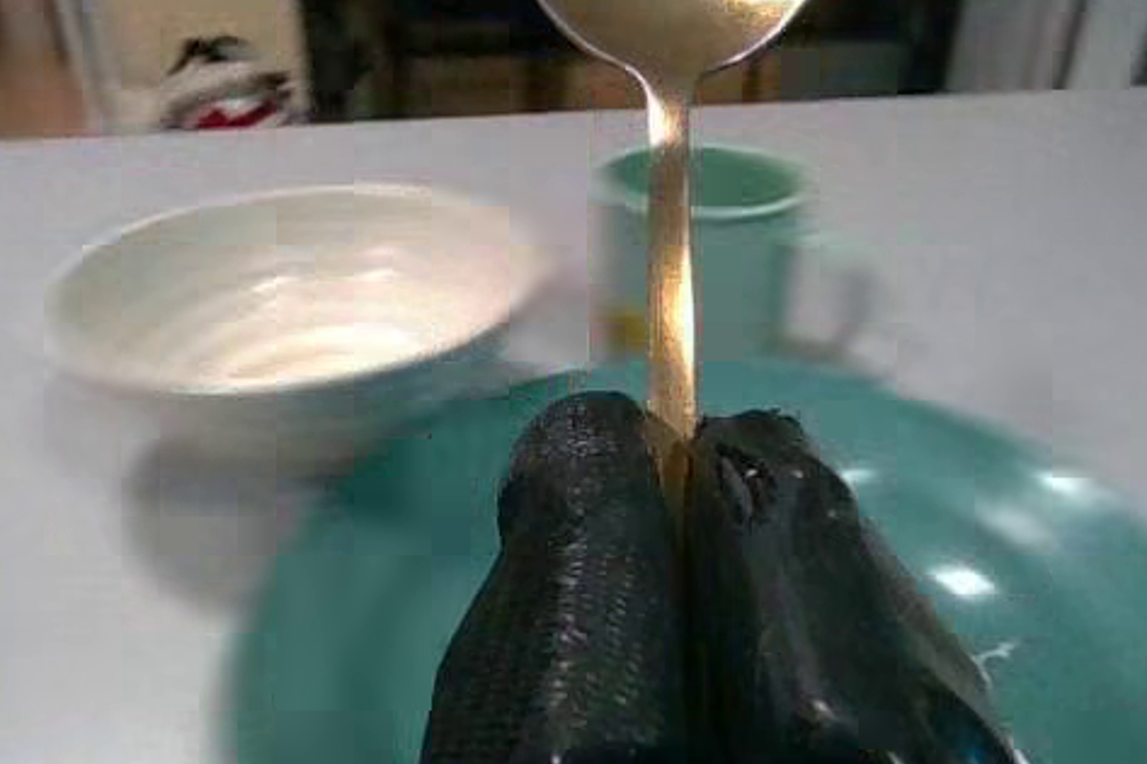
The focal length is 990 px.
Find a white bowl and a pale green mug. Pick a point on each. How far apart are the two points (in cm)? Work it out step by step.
White bowl: at (282, 323), depth ≈ 35.7 cm
Pale green mug: at (757, 234), depth ≈ 33.2 cm
Difference across the image ≈ 17.0 cm
Depth difference = 35.7 − 33.2 = 2.5 cm
Total distance = √(difference across the image² + depth difference²) = √(17.0² + 2.5²) = 17.2 cm
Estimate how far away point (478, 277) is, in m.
0.344
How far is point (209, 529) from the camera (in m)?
0.291
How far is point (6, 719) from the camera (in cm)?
23.1
